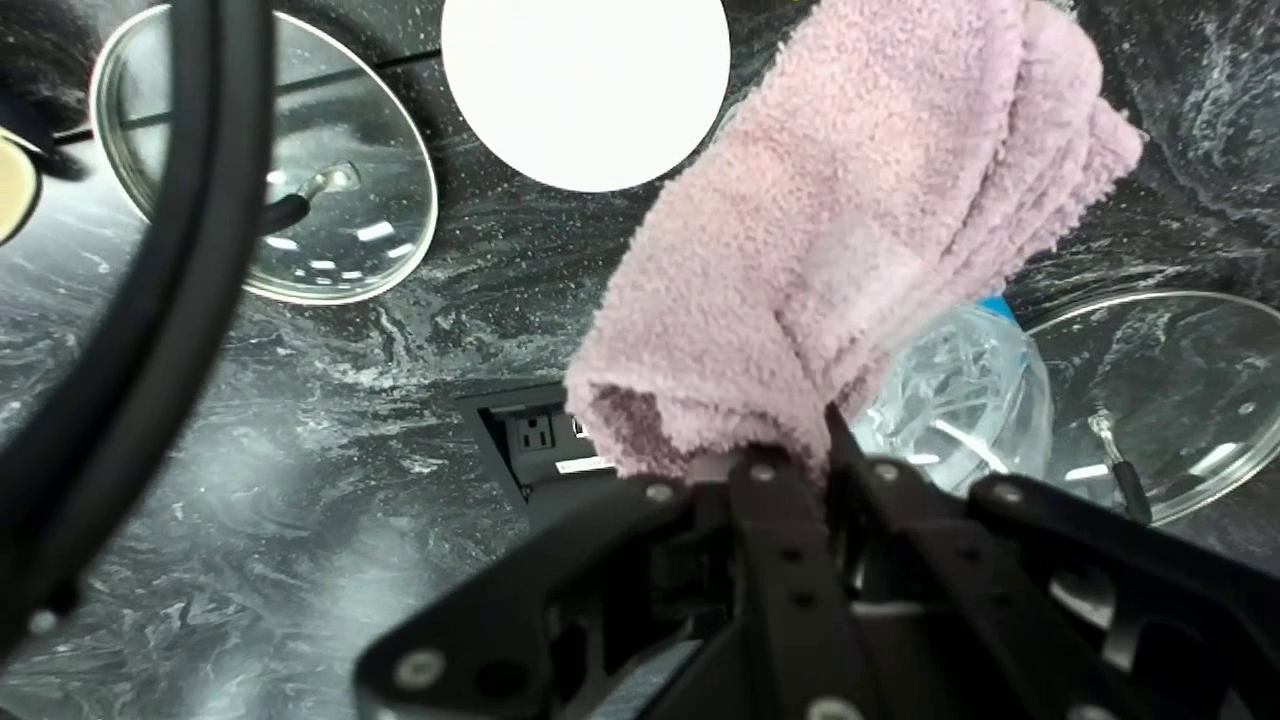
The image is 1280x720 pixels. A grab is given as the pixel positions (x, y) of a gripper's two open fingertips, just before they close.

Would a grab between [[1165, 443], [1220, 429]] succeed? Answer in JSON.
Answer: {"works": false, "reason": "misses"}

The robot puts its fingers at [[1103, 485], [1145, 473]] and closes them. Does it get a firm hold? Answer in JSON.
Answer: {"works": true}

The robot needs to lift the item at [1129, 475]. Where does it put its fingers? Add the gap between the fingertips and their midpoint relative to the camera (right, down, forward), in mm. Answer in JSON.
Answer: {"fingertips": [[1098, 488], [1151, 474]], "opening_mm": 35, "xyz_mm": [350, 88, 538]}

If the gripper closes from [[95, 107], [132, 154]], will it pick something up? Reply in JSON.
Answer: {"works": false, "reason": "finger_hits_object"}

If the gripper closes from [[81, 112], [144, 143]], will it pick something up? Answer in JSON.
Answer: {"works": true}

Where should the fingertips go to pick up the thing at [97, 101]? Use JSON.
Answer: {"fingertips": [[86, 124], [141, 137]]}

